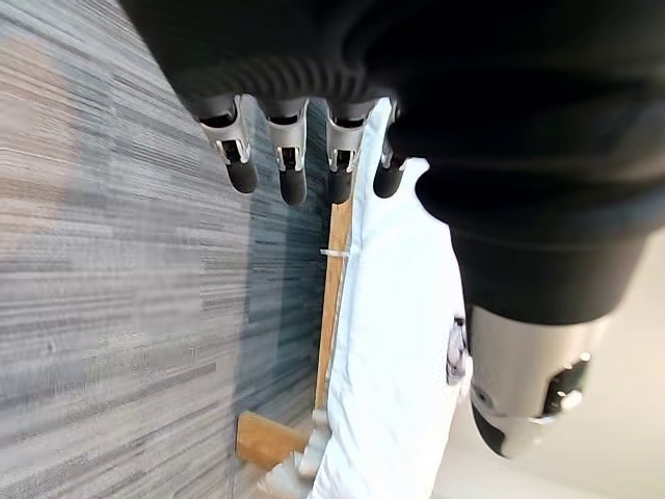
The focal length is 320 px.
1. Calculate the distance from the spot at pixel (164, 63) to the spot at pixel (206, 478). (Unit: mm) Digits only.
973
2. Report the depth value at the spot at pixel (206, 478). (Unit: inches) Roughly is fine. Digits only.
32
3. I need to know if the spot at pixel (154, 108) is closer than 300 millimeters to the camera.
no
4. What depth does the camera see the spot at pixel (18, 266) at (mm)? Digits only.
457
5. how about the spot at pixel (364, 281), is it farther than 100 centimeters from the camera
no
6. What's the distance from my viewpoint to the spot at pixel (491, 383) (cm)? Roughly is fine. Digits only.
8
